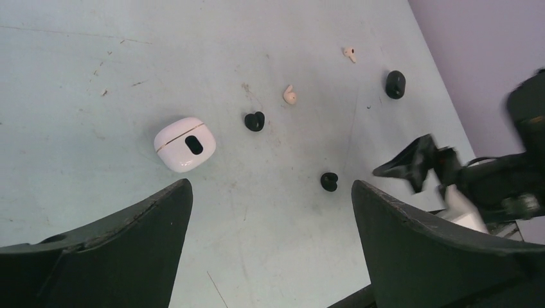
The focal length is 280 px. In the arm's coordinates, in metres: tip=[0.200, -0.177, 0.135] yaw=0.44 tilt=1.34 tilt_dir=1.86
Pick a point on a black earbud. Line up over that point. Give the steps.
Black earbud: pixel (254, 119)
Where the gripper would land: (194, 223)
Offset right in the image: about 0.052 m
Offset up in the image: about 0.119 m
Image right, in the arm's axes = (cos(yaw), sin(yaw)) = (cos(0.44), sin(0.44)) = (0.905, 0.426)
Image up, in the arm's axes = (-sin(yaw), cos(yaw)) = (-0.426, 0.905)
Move = offset right * image right + offset up * image up = 0.052 * (0.905, 0.426) + 0.119 * (-0.426, 0.905) = (-0.004, 0.130) m
New position = tip + move = (0.200, -0.177) + (-0.004, 0.130) = (0.196, -0.047) m
Distance to move = sqrt((-0.004)^2 + 0.130^2) = 0.130 m
Lined up before the move (within 0.02 m)? 0.130 >= 0.02, so no
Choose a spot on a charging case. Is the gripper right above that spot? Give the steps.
Charging case: pixel (184, 142)
Where the gripper would land: (194, 223)
Offset right in the image: about -0.024 m
Offset up in the image: about 0.066 m
Image right, in the arm's axes = (cos(yaw), sin(yaw)) = (cos(0.44), sin(0.44)) = (0.905, 0.426)
Image up, in the arm's axes = (-sin(yaw), cos(yaw)) = (-0.426, 0.905)
Move = offset right * image right + offset up * image up = -0.024 * (0.905, 0.426) + 0.066 * (-0.426, 0.905) = (-0.050, 0.050) m
New position = tip + move = (0.200, -0.177) + (-0.050, 0.050) = (0.150, -0.127) m
Distance to move = sqrt((-0.050)^2 + 0.050^2) = 0.071 m
Lined up (within 0.02 m)? 0.071 >= 0.02, so no
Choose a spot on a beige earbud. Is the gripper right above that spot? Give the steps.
Beige earbud: pixel (290, 97)
Where the gripper would land: (194, 223)
Offset right in the image: about 0.103 m
Offset up in the image: about 0.169 m
Image right, in the arm's axes = (cos(yaw), sin(yaw)) = (cos(0.44), sin(0.44)) = (0.905, 0.426)
Image up, in the arm's axes = (-sin(yaw), cos(yaw)) = (-0.426, 0.905)
Move = offset right * image right + offset up * image up = 0.103 * (0.905, 0.426) + 0.169 * (-0.426, 0.905) = (0.021, 0.197) m
New position = tip + move = (0.200, -0.177) + (0.021, 0.197) = (0.221, 0.020) m
Distance to move = sqrt(0.021^2 + 0.197^2) = 0.198 m
Lined up (within 0.02 m)? 0.198 >= 0.02, so no
